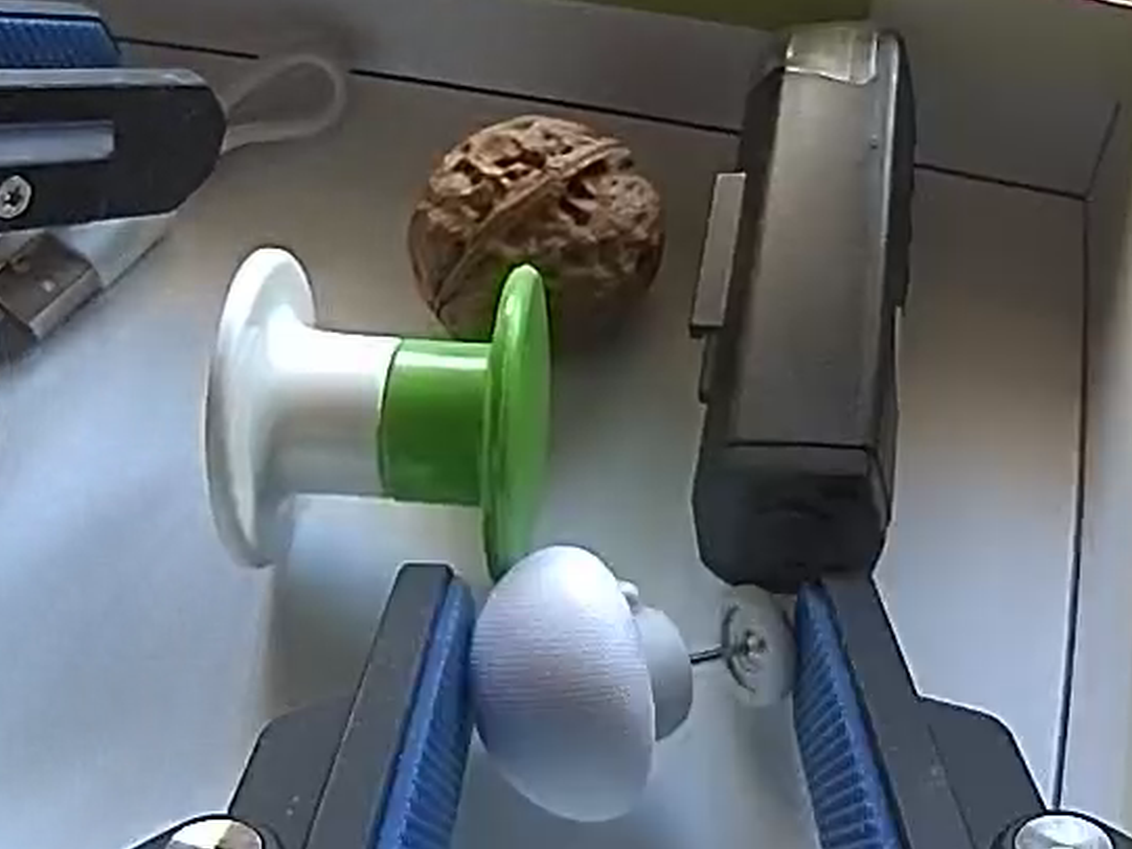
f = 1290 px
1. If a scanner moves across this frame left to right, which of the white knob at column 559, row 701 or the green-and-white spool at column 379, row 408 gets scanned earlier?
The green-and-white spool
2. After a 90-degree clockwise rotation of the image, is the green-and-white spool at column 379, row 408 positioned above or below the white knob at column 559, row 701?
Above
